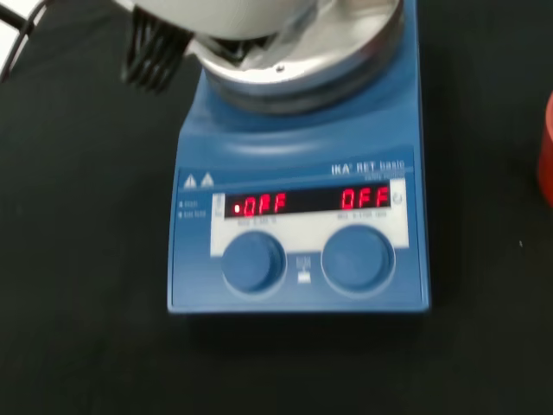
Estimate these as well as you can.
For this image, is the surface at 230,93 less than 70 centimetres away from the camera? yes
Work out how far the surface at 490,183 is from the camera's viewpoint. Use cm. ~34 centimetres
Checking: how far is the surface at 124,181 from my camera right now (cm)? ~44 centimetres
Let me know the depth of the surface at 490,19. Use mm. ~423 millimetres
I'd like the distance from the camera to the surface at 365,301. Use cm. ~29 centimetres
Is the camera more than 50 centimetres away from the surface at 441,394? no
